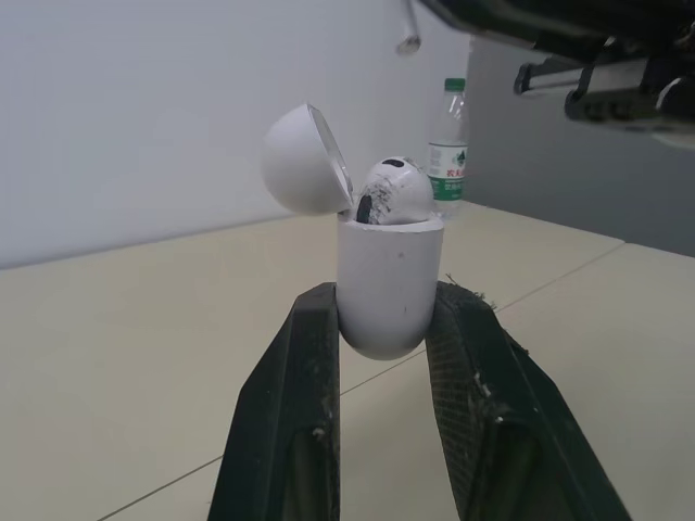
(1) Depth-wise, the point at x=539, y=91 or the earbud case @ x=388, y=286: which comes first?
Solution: earbud case @ x=388, y=286
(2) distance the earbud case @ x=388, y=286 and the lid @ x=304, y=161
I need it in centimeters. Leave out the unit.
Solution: 2.7
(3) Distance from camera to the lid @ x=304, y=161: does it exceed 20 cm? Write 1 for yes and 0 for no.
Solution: 0
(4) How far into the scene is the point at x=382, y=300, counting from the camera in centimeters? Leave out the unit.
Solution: 8.0
